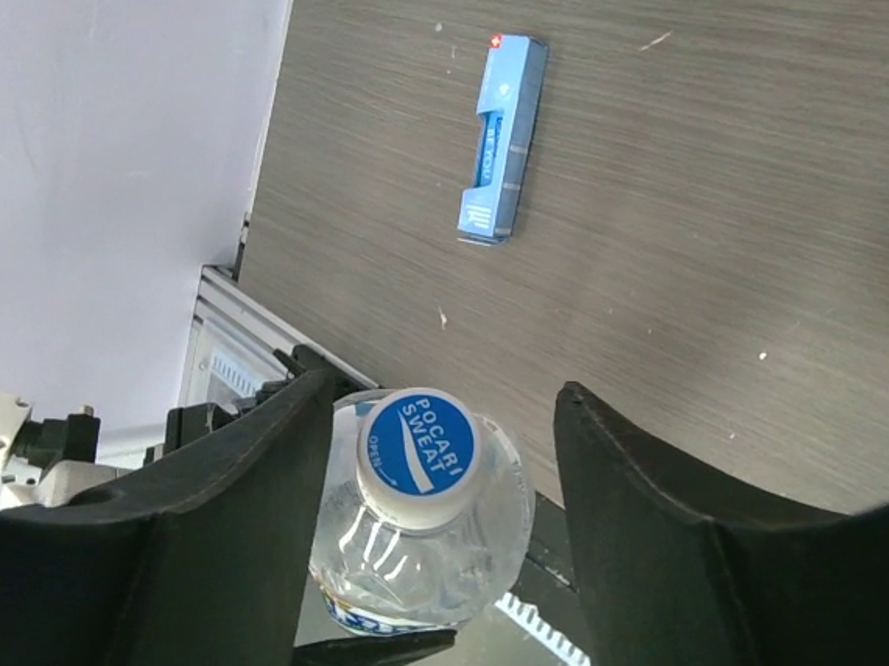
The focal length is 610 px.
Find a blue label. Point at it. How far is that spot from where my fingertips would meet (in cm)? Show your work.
Where the fingertips would meet: pixel (440, 392), depth ≈ 14.9 cm
Blue label: pixel (421, 439), depth ≈ 14.1 cm
Forward = object depth − fingertip depth = 14.1 − 14.9 = -0.8 cm
Right of the fingertips ≈ -0.4 cm
Down from the fingertips ≈ 1.0 cm
Straight-line distance = √(forward² + right² + down²) = √((-0.8)² + (-0.4)² + 1.0²) = 1.3 cm
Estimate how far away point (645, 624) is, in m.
0.078
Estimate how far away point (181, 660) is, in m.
0.072
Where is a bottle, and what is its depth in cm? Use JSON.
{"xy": [424, 528], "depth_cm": 14.3}
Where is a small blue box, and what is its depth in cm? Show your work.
Pixel: (517, 58)
Edges: (479, 244), (521, 36)
Size in pixels = √((521 − 479)² + (244 − 36)²) = 212 px
Physical size ≈ 16.7 cm
Distance = focal length × physical size ÷ size in pixels = 610 × 16.7 ÷ 212 = 48.1 cm
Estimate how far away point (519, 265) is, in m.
0.528
